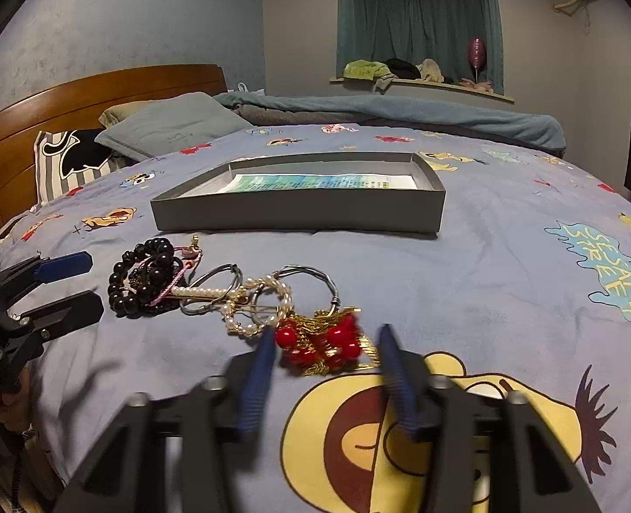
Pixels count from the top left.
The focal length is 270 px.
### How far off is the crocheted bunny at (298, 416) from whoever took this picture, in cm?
not found

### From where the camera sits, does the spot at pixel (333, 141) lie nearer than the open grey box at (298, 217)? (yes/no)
no

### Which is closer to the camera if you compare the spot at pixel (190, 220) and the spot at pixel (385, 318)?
the spot at pixel (385, 318)

